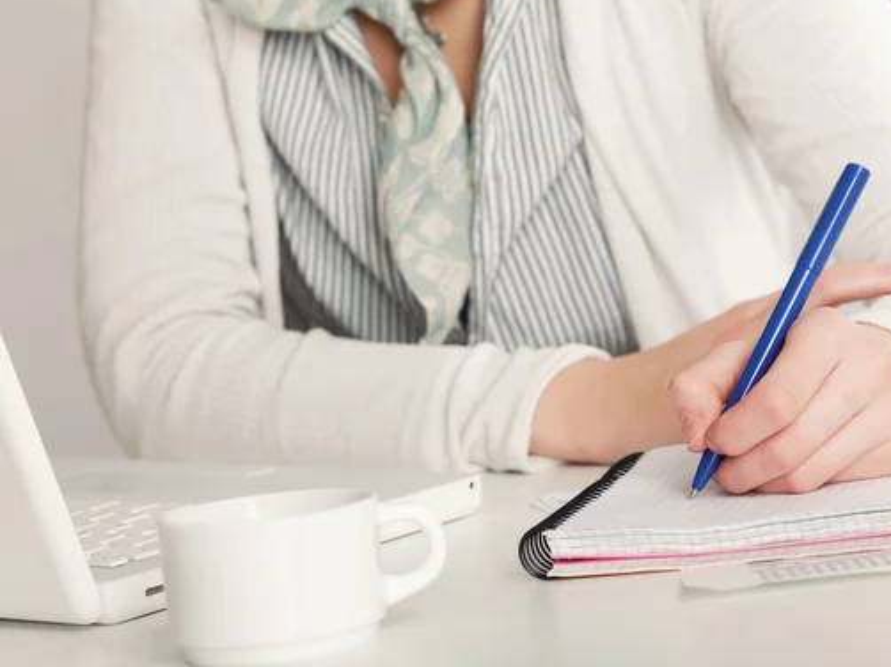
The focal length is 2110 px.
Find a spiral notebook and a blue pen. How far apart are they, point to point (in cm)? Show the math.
Spiral notebook: at (725, 520), depth ≈ 78.1 cm
Blue pen: at (794, 298), depth ≈ 83.5 cm
Gap in the image plane ≈ 8.9 cm
Depth gap = 83.5 − 78.1 = 5.4 cm
Straight-line distance = √(gap in the image plane² + depth gap²) = √(8.9² + 5.4²) = 10.4 cm
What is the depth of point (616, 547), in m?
0.757
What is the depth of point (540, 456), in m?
1.063
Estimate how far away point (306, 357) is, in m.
1.178
